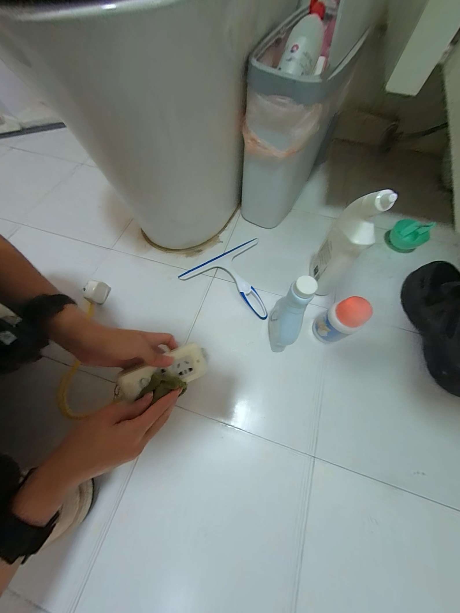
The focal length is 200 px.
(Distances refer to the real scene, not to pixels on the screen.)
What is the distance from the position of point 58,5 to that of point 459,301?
0.683 meters

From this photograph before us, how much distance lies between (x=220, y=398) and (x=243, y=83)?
60.0 centimetres

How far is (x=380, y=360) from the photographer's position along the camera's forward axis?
45.7 centimetres

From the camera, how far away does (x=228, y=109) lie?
41.8 cm

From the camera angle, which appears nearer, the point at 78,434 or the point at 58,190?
the point at 78,434

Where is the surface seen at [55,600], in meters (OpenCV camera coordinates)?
(-0.259, 0.435, 0.298)

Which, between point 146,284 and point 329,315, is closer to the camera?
point 329,315

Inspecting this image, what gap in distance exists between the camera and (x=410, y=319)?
0.473m

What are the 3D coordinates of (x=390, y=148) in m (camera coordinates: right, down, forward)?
(0.577, -0.569, 0.727)

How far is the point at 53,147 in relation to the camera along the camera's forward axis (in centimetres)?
79.0

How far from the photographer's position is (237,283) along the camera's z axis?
1.623ft

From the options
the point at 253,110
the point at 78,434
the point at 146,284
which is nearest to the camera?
the point at 78,434

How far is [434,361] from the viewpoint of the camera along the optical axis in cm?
41.6

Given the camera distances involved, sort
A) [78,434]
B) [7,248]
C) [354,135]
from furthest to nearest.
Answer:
1. [354,135]
2. [7,248]
3. [78,434]

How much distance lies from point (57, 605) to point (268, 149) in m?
0.831

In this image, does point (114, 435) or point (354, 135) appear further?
point (354, 135)

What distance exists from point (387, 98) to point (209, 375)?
3.220 feet

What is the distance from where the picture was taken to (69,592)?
1.002 feet

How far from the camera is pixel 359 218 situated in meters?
0.334

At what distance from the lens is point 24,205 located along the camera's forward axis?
32.06 inches

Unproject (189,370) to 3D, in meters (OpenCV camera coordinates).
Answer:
(-0.068, 0.106, 0.336)

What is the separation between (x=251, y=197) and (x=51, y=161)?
33.83 inches

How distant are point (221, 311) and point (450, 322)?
46.4 cm
